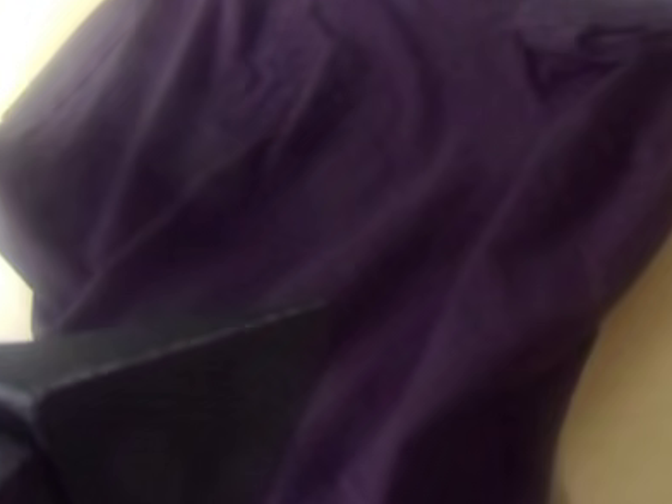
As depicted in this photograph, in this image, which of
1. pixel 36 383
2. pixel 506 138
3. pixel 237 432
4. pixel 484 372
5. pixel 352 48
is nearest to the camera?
pixel 36 383

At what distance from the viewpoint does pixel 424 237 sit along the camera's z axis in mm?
327

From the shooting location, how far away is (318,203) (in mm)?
365

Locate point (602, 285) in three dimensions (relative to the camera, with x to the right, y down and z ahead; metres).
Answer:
(0.132, 0.019, 0.274)

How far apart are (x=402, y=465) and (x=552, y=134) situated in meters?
0.19

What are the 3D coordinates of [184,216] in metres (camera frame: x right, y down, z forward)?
(-0.101, -0.020, 0.379)

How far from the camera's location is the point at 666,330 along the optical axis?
27.9 cm

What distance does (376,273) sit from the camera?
32.5 cm

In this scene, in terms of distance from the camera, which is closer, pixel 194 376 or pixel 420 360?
pixel 194 376

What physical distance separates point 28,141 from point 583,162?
0.45m

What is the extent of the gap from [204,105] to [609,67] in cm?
28.3

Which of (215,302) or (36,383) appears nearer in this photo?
(36,383)

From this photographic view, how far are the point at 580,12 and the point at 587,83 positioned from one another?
6.7cm

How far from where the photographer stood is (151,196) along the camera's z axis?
39.1 centimetres

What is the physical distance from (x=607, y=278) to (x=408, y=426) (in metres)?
0.12

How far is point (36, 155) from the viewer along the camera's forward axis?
1.463 ft

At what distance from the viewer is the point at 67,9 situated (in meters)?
0.55

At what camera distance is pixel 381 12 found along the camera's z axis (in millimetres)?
415

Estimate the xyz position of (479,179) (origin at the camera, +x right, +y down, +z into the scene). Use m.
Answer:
(0.083, -0.042, 0.332)

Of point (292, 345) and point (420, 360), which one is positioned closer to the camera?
point (292, 345)

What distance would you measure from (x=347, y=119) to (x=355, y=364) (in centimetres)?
16.2

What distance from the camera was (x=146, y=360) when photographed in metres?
0.07

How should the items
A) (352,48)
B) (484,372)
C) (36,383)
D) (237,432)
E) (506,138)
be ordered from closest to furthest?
(36,383), (237,432), (484,372), (506,138), (352,48)
